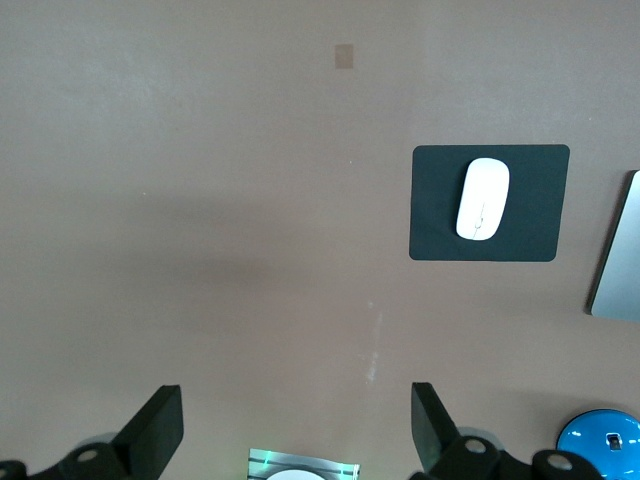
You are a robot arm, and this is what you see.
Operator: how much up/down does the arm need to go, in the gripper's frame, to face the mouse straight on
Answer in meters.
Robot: up by 0.103
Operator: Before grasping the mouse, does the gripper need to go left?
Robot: No.
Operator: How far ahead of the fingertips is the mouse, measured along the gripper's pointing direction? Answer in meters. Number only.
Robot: 0.364
